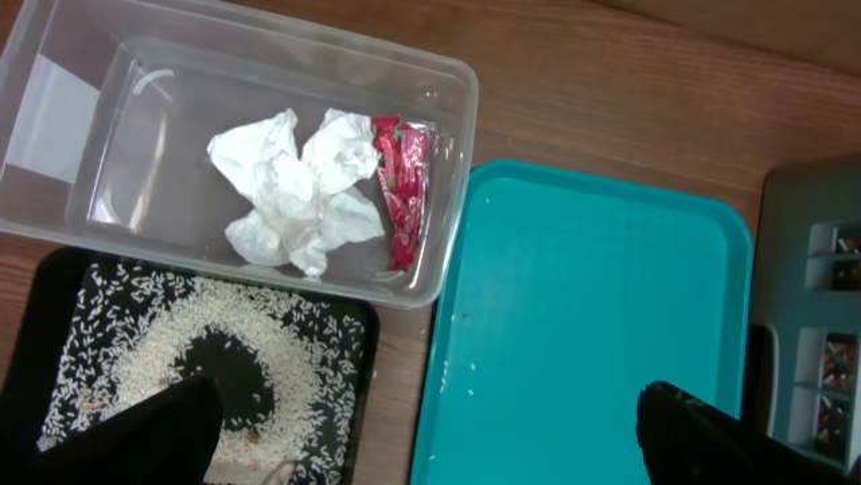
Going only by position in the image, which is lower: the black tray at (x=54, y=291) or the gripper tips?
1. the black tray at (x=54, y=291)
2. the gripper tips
2
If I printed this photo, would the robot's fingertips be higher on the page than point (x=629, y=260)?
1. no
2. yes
1
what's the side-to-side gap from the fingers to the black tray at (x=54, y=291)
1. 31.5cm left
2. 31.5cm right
1
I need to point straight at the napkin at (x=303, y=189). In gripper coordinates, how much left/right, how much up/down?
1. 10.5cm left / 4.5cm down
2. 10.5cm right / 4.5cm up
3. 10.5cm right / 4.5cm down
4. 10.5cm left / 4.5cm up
1
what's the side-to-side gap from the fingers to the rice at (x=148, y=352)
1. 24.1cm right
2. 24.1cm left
2
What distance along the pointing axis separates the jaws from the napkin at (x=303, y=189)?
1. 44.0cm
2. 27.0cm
2
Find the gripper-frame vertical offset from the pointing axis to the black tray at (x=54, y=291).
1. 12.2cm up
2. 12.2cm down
2
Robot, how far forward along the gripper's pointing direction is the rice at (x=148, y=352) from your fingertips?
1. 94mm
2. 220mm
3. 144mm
2
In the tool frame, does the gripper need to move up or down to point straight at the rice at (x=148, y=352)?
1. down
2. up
1
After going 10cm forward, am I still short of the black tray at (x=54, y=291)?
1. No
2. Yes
2
